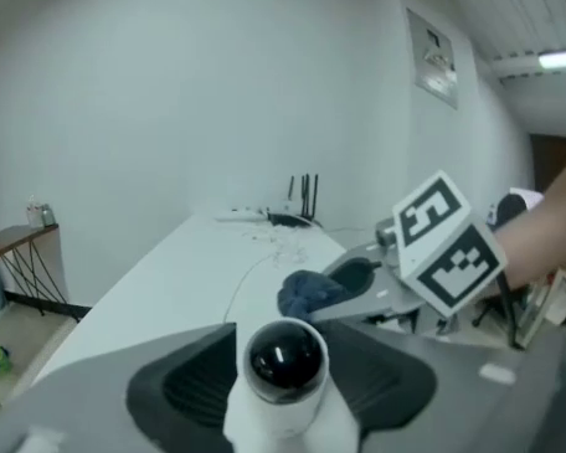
<question>What's the distance from my viewpoint to the surface at (x=98, y=230)? No need to be exact. Tell me briefly.</question>
<answer>The camera is 783 millimetres from the surface at (x=98, y=230).</answer>
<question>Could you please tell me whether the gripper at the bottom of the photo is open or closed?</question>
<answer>The gripper appears to be open, with its two jaws apart on either side.</answer>
<question>The cloth at (x=310, y=291) and the surface at (x=227, y=277): which is further from the camera? Tell me briefly.</question>
<answer>Farther: the surface at (x=227, y=277)</answer>
<question>Checking: how far is the cloth at (x=310, y=291) from the surface at (x=227, y=277)? No need to be exact. Tell me briefly.</question>
<answer>Close to 240 millimetres.</answer>
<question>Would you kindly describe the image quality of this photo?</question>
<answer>The photo is somewhat soft and blurry, with a wide-angle distortion and a cool tint.</answer>
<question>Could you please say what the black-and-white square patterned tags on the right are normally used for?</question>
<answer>Visual tracking by a camera</answer>
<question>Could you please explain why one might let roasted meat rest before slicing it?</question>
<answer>Resting helps the meat keep more of its juices when it is sliced.</answer>
